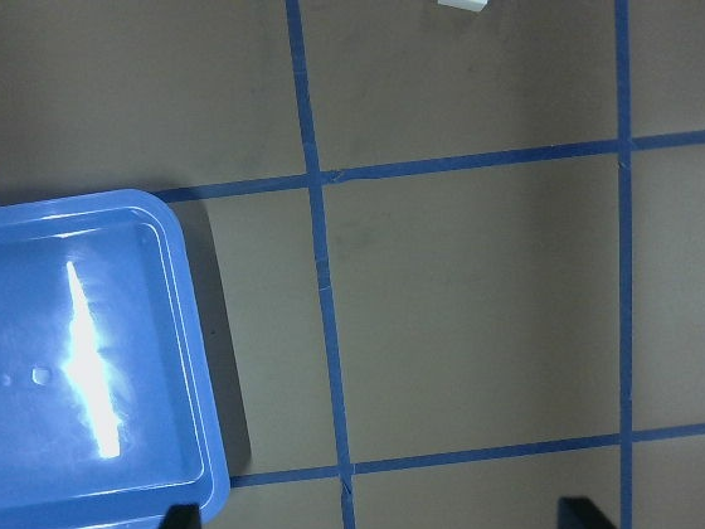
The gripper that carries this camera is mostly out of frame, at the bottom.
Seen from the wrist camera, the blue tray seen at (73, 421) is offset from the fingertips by 223 millimeters to the left.
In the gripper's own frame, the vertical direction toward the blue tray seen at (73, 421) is down.
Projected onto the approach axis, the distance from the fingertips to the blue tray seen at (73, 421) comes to 307 millimeters.
